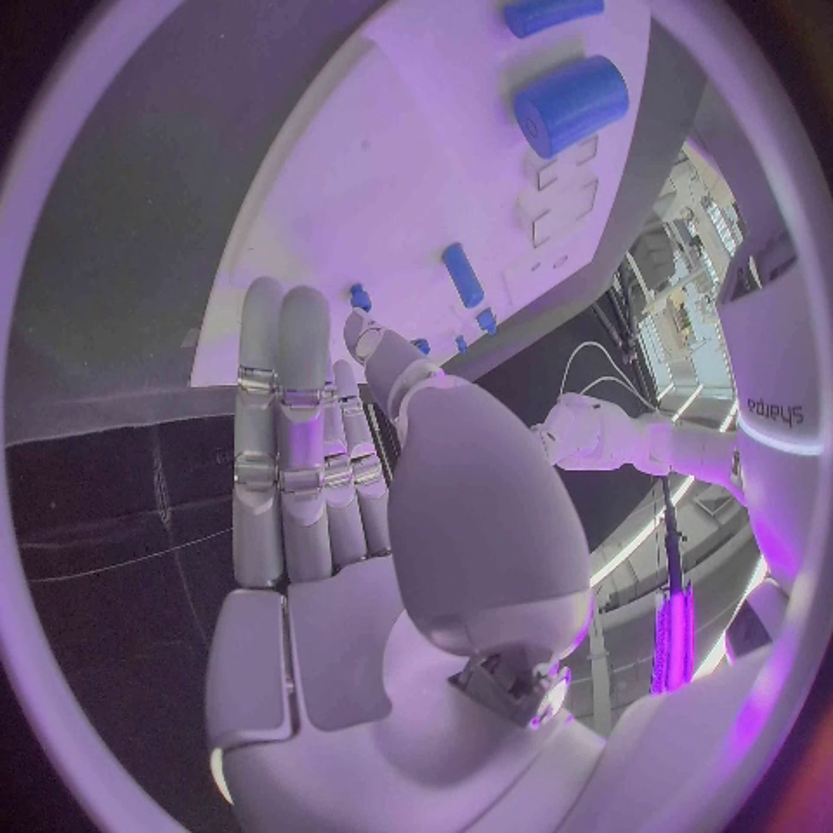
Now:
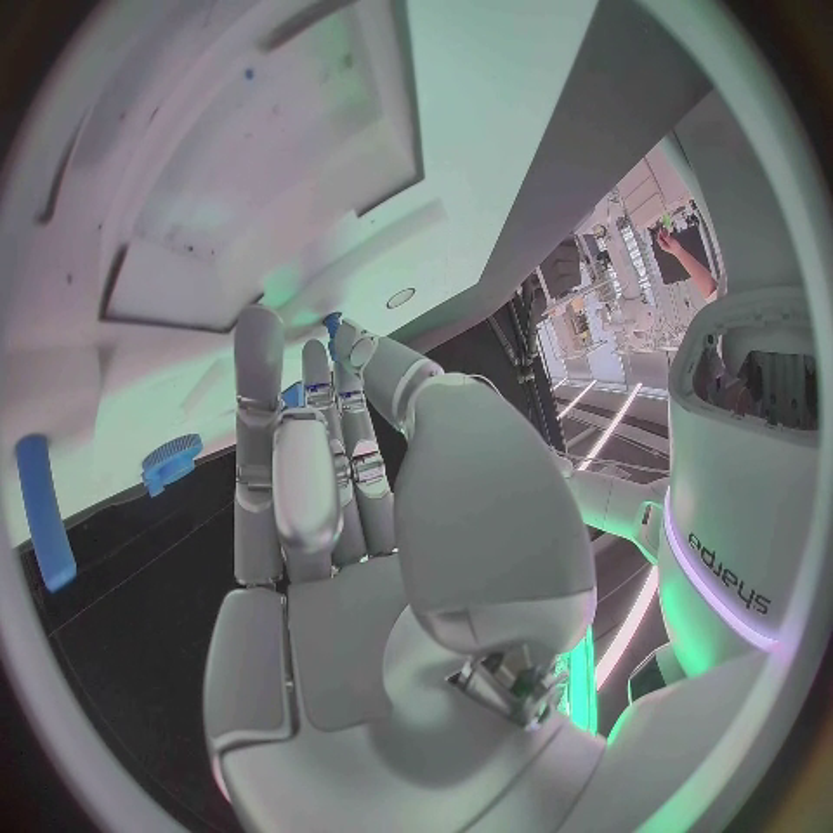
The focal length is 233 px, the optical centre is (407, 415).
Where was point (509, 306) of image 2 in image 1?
[609, 295]
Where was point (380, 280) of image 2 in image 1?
[557, 250]
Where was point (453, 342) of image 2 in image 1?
[566, 328]
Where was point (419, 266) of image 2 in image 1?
[570, 245]
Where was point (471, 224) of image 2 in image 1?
[592, 224]
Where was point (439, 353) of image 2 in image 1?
[555, 338]
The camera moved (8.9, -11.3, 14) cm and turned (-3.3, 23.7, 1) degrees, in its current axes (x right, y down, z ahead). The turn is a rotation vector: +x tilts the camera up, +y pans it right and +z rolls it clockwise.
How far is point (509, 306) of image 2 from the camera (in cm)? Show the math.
Same point in image 1: (609, 295)
Lens distortion: too large to triangulate
Depth by eye ~ 68.1 cm
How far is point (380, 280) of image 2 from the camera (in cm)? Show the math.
Same point in image 1: (557, 250)
Lens distortion: too large to triangulate
Depth by eye ~ 12.1 cm
